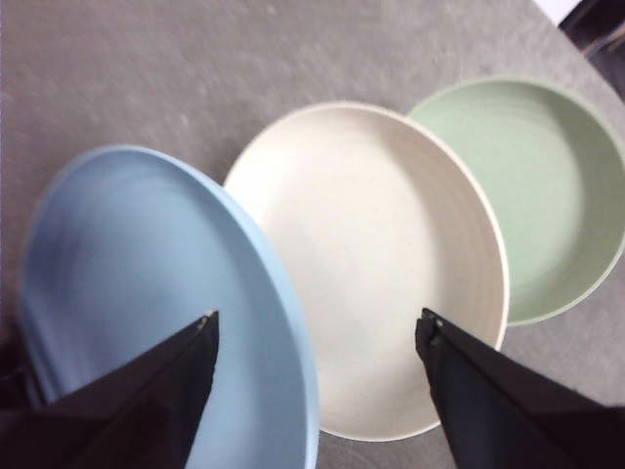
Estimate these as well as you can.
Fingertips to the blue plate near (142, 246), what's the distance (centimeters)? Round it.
14 centimeters.
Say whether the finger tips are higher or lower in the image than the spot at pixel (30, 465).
Higher.
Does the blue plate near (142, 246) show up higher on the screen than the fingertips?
Yes.
